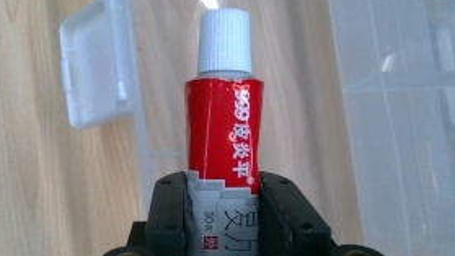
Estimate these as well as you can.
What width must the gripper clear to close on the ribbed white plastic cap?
0.5 inches
